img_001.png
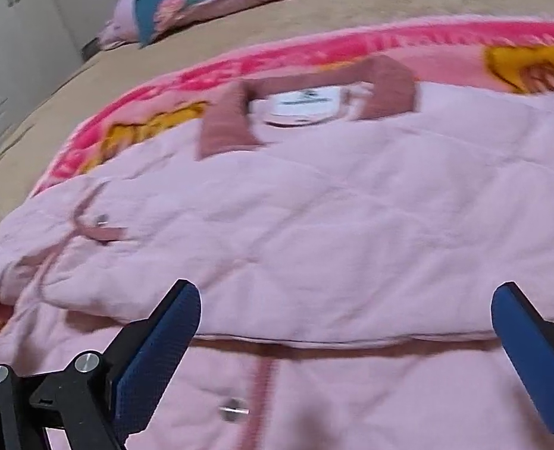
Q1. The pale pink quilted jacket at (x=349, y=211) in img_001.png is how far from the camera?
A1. roughly 20.8 cm

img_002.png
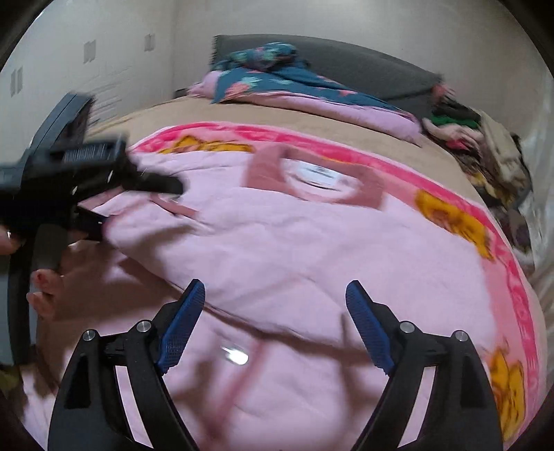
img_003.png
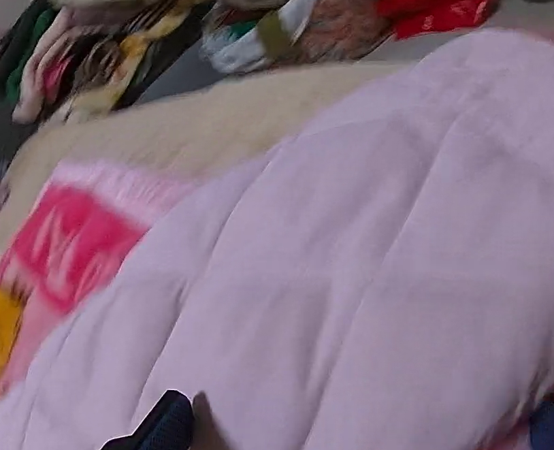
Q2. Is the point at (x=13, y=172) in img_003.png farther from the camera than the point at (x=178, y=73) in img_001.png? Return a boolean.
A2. true

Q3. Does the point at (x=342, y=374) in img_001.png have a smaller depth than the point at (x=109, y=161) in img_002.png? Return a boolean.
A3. false

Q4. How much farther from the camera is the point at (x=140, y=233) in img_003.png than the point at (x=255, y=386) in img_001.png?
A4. 5.8 cm

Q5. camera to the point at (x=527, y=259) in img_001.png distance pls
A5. roughly 15.0 cm

